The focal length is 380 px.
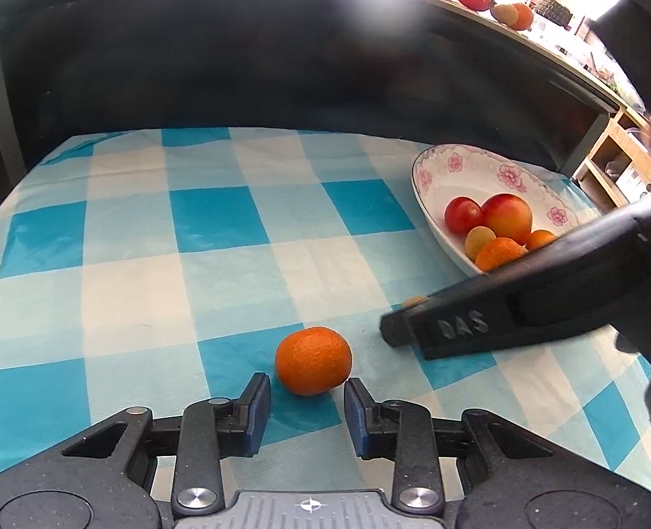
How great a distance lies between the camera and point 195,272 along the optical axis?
0.640 ft

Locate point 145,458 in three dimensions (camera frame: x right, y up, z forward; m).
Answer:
(-0.047, -0.049, 0.079)

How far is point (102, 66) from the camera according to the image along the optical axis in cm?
21.5

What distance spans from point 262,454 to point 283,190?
0.18 m

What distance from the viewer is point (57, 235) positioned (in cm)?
18.2

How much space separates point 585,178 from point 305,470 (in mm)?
1479

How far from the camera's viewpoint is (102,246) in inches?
7.37

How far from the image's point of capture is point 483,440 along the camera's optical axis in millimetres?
79

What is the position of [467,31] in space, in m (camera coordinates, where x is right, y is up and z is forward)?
(0.117, 0.193, 0.250)

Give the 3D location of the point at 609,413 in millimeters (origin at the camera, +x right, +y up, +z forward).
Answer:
(214, -104, 203)

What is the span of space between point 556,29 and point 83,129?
1767 millimetres

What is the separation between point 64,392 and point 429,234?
251 mm

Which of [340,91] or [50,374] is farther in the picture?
[340,91]

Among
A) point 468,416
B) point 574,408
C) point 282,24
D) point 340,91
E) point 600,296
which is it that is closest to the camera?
point 600,296

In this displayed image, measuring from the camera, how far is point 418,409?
0.320 feet

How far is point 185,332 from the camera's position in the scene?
0.559 feet

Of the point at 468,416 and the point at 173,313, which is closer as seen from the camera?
the point at 468,416

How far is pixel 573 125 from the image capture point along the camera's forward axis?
0.36 metres

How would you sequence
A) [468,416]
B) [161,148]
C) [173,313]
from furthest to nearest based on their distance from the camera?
[161,148]
[173,313]
[468,416]

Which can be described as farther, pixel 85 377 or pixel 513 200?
pixel 513 200

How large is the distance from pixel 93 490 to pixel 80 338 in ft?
0.40

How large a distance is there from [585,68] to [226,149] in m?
1.56

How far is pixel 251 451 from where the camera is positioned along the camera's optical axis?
9.8 centimetres
